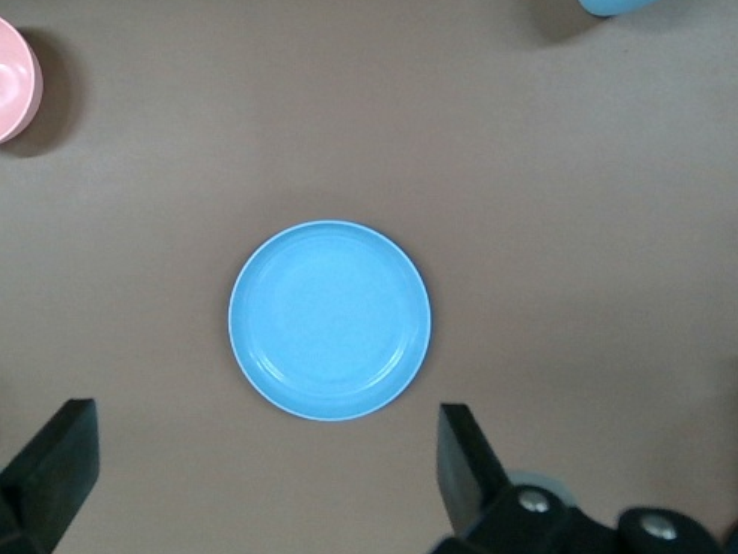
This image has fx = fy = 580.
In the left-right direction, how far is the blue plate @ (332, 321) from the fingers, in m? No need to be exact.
That's 0.04 meters to the right.
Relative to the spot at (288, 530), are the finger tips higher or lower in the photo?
The finger tips are higher in the photo.
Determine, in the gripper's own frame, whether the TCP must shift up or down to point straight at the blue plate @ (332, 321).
Go down.
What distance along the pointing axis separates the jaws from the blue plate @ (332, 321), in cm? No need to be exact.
Roughly 41 centimeters ahead of the tips.
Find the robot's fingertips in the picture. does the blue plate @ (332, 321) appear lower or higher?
In the picture, the blue plate @ (332, 321) appears higher than the robot's fingertips.
